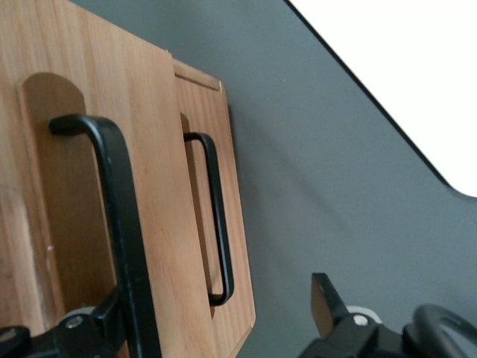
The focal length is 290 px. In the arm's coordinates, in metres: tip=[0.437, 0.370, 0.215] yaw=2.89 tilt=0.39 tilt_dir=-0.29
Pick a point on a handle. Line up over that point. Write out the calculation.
Handle: at (216, 300)
Going straight down, the gripper lands at: (303, 201)
Offset right in the image ≈ -0.059 m
Offset up in the image ≈ -0.076 m
Image right, in the arm's axes = (cos(yaw), sin(yaw)) = (cos(2.89), sin(2.89)) = (-0.969, 0.249)
Image up, in the arm's axes = (-sin(yaw), cos(yaw)) = (-0.249, -0.969)
Move = offset right · image right + offset up · image up = -0.059 · (-0.969, 0.249) + (-0.076) · (-0.249, -0.969) = (0.076, 0.059) m
Goal = tip + move = (0.437, 0.370) + (0.076, 0.059) = (0.513, 0.429) m
Length of the move = √(0.076² + 0.059²) = 0.096 m
Lined up before the move (within 0.02 m)? 0.096 ≥ 0.02, so no
